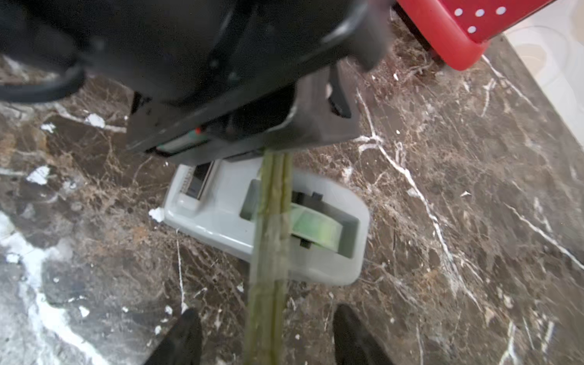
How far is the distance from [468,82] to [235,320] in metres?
0.359

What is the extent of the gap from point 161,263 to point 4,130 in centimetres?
10.6

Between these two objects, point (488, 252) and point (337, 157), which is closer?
point (337, 157)

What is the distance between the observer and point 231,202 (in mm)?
139

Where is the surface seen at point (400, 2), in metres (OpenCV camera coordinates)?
(0.110, -0.173, 0.272)

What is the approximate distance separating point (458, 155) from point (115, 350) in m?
0.338

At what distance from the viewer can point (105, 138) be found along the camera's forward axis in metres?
0.144

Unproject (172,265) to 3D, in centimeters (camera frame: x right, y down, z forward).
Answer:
(-7.2, 4.6, 15.1)

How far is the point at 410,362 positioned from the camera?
0.221 metres

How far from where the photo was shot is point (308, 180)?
0.149 m

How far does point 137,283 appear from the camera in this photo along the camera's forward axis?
0.141m

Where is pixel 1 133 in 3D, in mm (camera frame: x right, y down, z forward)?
(-153, -24, 121)

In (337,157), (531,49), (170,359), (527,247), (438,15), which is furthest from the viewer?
(531,49)

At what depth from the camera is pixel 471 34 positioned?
0.268 meters

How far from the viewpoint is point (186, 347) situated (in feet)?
0.253

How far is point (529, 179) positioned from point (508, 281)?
13.7 cm

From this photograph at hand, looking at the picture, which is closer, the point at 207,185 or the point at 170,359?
the point at 170,359

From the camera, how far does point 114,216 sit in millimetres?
140

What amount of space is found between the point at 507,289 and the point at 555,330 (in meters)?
0.086

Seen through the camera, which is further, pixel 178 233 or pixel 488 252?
pixel 488 252

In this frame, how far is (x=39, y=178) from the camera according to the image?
0.126 m

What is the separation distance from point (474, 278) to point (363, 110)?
0.620 feet

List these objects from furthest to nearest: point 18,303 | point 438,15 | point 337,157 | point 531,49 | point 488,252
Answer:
point 531,49
point 488,252
point 438,15
point 337,157
point 18,303
